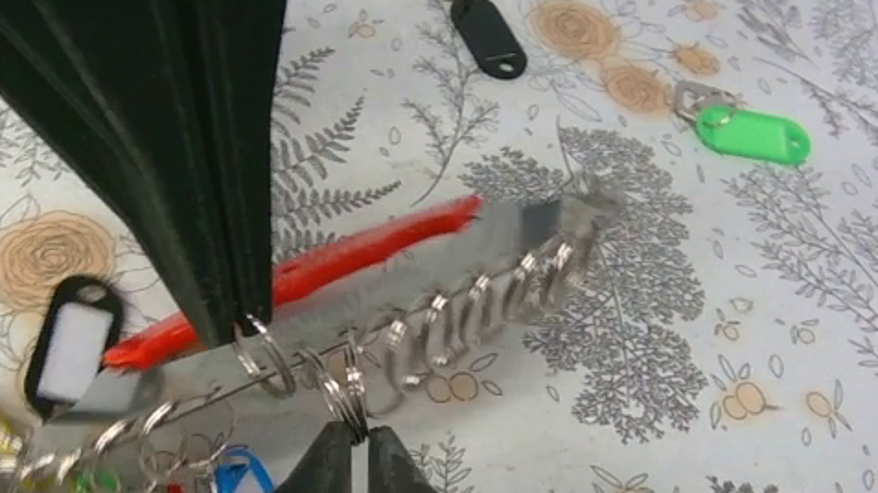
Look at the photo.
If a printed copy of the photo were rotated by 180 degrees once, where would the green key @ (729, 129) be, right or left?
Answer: left
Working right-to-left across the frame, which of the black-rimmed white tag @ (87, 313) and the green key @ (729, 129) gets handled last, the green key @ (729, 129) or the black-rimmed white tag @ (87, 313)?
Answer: the black-rimmed white tag
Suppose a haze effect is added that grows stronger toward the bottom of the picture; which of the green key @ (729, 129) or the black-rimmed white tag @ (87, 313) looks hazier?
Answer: the black-rimmed white tag
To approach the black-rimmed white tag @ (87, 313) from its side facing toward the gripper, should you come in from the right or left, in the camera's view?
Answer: right
